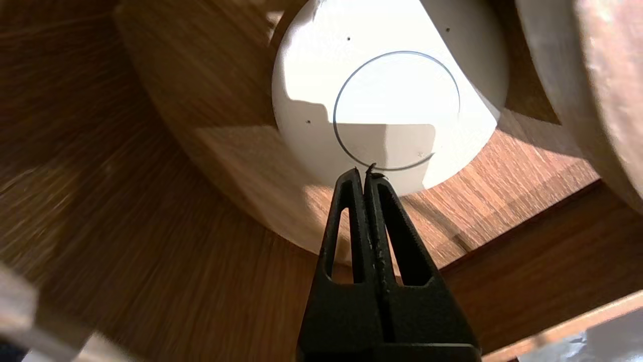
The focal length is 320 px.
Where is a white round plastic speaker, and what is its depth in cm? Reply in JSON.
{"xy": [392, 73], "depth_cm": 11.5}
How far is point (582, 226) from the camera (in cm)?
19.4
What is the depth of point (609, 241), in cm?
17.9
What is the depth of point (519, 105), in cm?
17.2
